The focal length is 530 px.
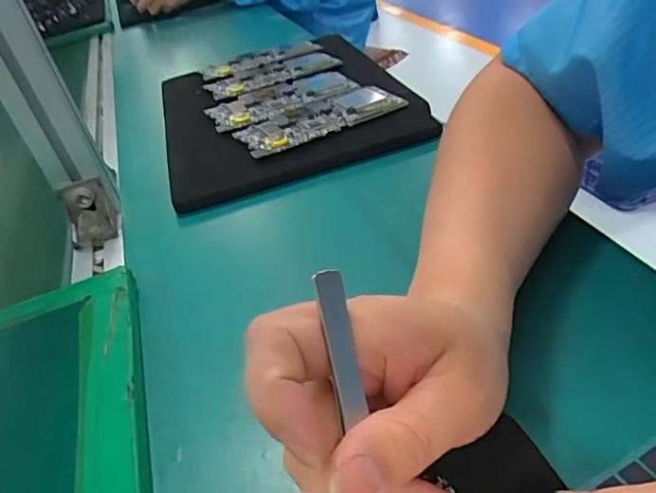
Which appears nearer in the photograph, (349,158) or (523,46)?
(523,46)

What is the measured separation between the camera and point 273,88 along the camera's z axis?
56.4cm

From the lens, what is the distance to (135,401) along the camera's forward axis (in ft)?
0.889

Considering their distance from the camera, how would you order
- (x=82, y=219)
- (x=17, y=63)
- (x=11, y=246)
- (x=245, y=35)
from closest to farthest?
(x=17, y=63) < (x=82, y=219) < (x=245, y=35) < (x=11, y=246)

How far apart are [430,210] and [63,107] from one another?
0.289m

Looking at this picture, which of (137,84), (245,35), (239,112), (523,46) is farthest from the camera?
(245,35)

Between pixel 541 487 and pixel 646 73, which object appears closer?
pixel 541 487

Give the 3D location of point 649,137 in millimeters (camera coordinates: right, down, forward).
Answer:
(167, -56, 275)

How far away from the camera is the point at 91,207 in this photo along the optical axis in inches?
16.97

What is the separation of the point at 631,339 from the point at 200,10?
0.854 metres

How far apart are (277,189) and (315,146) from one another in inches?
2.07

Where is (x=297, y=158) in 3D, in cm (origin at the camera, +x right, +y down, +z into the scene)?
(-2.6, -7.5, 45.0)

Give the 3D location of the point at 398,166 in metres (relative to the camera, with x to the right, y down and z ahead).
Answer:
(0.059, -0.067, 0.440)

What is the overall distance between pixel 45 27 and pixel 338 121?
0.691 meters

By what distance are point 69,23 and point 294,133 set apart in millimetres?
685

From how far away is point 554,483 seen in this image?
206 mm

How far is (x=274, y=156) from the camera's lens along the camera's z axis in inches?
17.81

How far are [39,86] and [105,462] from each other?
0.277 meters

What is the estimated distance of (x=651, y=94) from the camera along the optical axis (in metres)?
0.266

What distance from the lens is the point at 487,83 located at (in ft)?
1.152

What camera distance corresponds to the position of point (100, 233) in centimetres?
41.9

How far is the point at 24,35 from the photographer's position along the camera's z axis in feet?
1.199

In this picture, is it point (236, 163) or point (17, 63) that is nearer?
point (17, 63)
